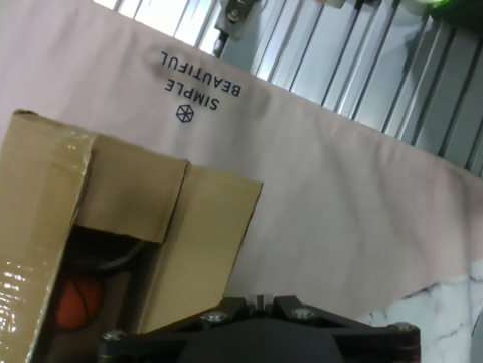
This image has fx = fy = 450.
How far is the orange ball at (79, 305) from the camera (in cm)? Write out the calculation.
Actual size ≈ 4.3 cm
Endpoints: (79, 274), (79, 328)
Size in the image = 328 − 274 = 54 px
Depth = focal length × actual size ÷ size in the image = 450 × 4.3 ÷ 54 = 35.8 cm
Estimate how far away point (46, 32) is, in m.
0.406
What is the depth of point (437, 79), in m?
0.527
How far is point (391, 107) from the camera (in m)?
0.512
